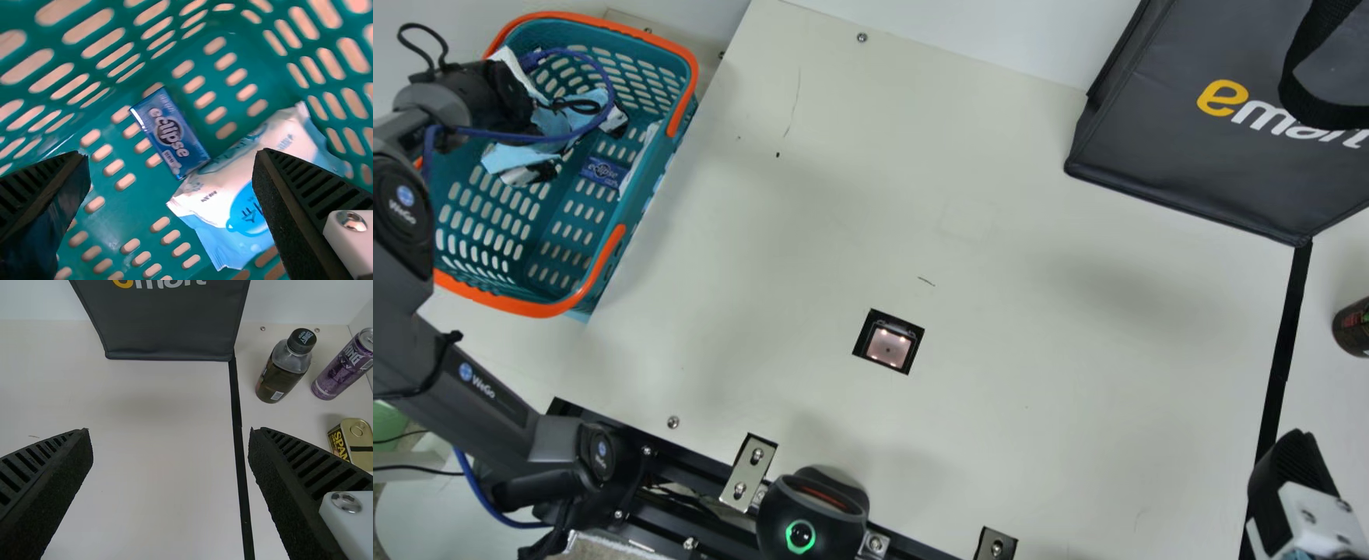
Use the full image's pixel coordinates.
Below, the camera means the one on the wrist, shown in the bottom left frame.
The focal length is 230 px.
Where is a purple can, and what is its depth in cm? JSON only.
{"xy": [344, 364], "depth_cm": 41.2}
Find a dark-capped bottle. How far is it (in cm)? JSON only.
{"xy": [283, 370], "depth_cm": 39.5}
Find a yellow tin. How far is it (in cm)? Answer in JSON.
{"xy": [355, 443], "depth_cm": 41.2}
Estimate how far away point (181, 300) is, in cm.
40.3
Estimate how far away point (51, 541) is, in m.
0.380
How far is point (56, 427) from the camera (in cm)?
46.7
